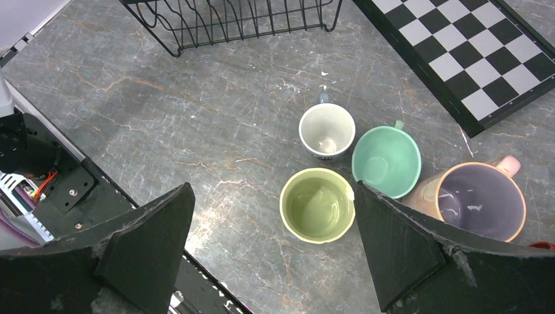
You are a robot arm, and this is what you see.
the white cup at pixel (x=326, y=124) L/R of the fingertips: right
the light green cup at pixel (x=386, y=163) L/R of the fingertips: right
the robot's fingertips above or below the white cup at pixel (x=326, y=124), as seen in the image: below
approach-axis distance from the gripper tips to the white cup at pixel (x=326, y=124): 0.201 m
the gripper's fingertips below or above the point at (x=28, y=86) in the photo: below
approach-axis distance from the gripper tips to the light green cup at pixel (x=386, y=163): 0.172 m
